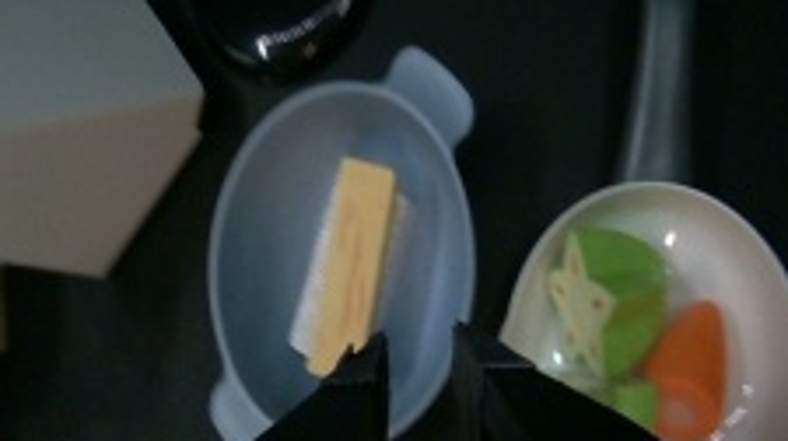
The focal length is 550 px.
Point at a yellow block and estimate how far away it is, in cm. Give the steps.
Position in the image: (362, 204)
Edge pixels: (325, 264), (380, 273)
Apparent size = sqrt((380 - 325)^2 + (273 - 264)^2) = 56 px
Physical size ≈ 2.5 cm
Distance = focal length * physical size / apparent size = 550 * 2.5 / 56 = 24.6 cm
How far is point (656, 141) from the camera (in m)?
0.242
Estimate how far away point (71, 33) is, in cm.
26.0
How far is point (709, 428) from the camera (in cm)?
22.4
